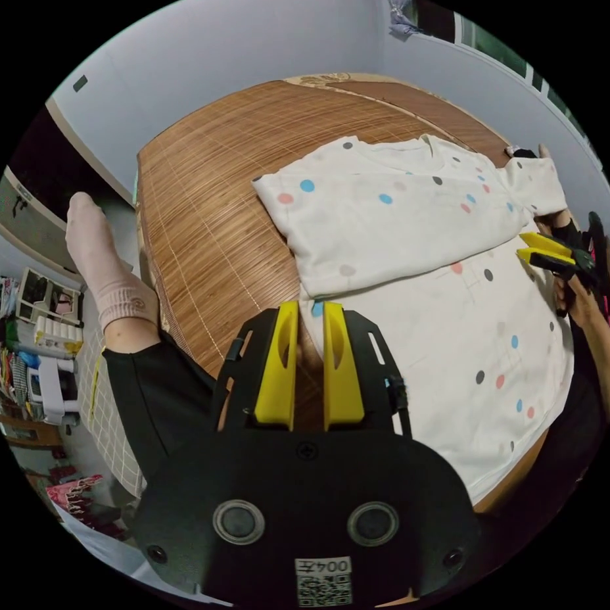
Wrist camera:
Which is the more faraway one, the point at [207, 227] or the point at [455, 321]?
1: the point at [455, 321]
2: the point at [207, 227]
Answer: 2: the point at [207, 227]
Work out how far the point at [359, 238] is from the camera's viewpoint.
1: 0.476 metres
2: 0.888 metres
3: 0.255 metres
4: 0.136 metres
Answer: 3: 0.255 metres
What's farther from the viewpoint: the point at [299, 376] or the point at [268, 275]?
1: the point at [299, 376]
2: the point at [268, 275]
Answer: 2: the point at [268, 275]
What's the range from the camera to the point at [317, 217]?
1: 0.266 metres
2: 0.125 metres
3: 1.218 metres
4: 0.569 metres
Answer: 1: 0.266 metres
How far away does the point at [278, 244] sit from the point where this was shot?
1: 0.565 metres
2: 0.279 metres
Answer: 2: 0.279 metres
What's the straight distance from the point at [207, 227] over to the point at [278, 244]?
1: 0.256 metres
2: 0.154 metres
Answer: 2: 0.154 metres
